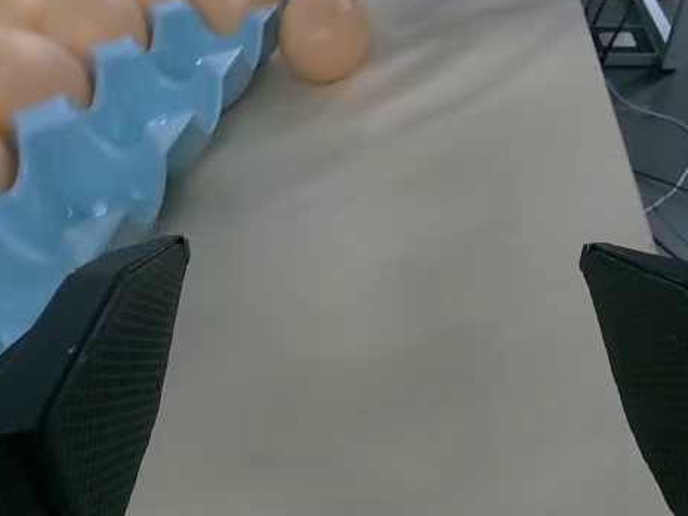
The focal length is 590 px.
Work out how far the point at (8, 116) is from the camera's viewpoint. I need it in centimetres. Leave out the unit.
18.5
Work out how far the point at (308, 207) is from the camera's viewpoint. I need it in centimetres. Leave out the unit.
21.2
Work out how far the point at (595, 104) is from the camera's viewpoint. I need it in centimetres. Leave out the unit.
23.8
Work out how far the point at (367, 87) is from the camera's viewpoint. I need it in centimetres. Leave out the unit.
26.1
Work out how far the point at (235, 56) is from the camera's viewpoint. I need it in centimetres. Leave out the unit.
23.3
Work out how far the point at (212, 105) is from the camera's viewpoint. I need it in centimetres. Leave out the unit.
22.0
